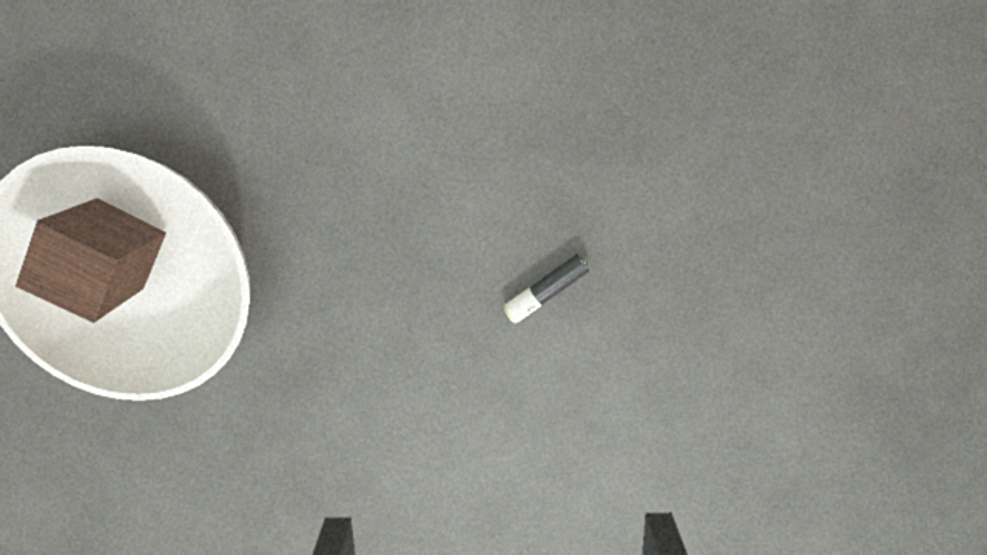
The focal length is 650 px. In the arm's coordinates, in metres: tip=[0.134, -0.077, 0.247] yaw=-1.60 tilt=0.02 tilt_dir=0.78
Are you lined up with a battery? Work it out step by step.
Battery: at (546, 289)
Where the gripper would land: (498, 259)
Error right in the picture ≈ 0.022 m
Error up in the picture ≈ -0.012 m
Picture right, in the arm's axes = (cos(yaw), sin(yaw)) = (cos(-1.60), sin(-1.60)) = (-0.029, -1.000)
Picture up, in the arm's axes = (-sin(yaw), cos(yaw)) = (1.000, -0.029)
Move = error right × picture right + error up × picture up = 0.022 × (-0.029, -1.000) + (-0.012) × (1.000, -0.029) = (-0.013, -0.022) m
New position = tip + move = (0.134, -0.077) + (-0.013, -0.022) = (0.121, -0.099) m
Length of the move = √((-0.013)² + (-0.022)²) = 0.026 m
Lined up (within 0.02 m)? 0.026 ≥ 0.02, so no
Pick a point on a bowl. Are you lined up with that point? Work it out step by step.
Bowl: at (173, 299)
Where the gripper would land: (498, 259)
Error right in the picture ≈ -0.160 m
Error up in the picture ≈ -0.017 m
Picture right, in the arm's axes = (cos(yaw), sin(yaw)) = (cos(-1.60), sin(-1.60)) = (-0.029, -1.000)
Picture up, in the arm's axes = (-sin(yaw), cos(yaw)) = (1.000, -0.029)
Move = error right × picture right + error up × picture up = -0.160 × (-0.029, -1.000) + (-0.017) × (1.000, -0.029) = (-0.012, 0.160) m
New position = tip + move = (0.134, -0.077) + (-0.012, 0.160) = (0.122, 0.083) m
Length of the move = √((-0.012)² + 0.160²) = 0.160 m
Lined up (within 0.02 m)? 0.160 ≥ 0.02, so no
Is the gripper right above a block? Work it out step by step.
Block: at (90, 258)
Where the gripper would land: (498, 259)
Error right in the picture ≈ -0.166 m
Error up in the picture ≈ 0.019 m
Picture right, in the arm's axes = (cos(yaw), sin(yaw)) = (cos(-1.60), sin(-1.60)) = (-0.029, -1.000)
Picture up, in the arm's axes = (-sin(yaw), cos(yaw)) = (1.000, -0.029)
Move = error right × picture right + error up × picture up = -0.166 × (-0.029, -1.000) + 0.019 × (1.000, -0.029) = (0.024, 0.165) m
New position = tip + move = (0.134, -0.077) + (0.024, 0.165) = (0.158, 0.088) m
Length of the move = √(0.024² + 0.165²) = 0.167 m
Lined up (within 0.02 m)? 0.167 ≥ 0.02, so no
